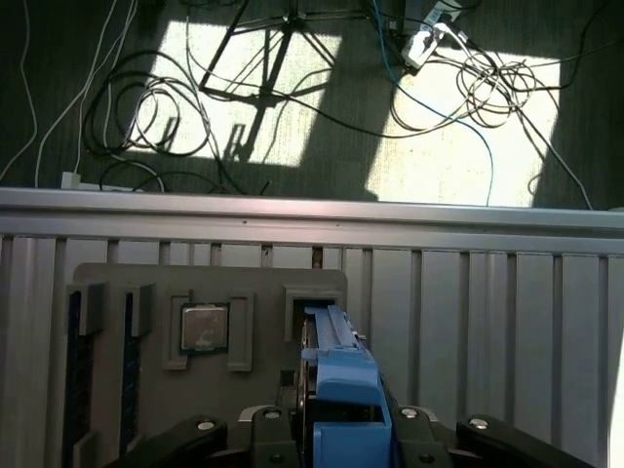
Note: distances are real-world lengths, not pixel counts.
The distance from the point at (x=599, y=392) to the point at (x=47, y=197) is 471 millimetres.
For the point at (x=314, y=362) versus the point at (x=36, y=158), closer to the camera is the point at (x=314, y=362).
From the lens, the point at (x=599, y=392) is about 315 millimetres away.
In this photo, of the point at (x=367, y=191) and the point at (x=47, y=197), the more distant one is the point at (x=367, y=191).
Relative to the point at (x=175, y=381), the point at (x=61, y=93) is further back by 851 millimetres.
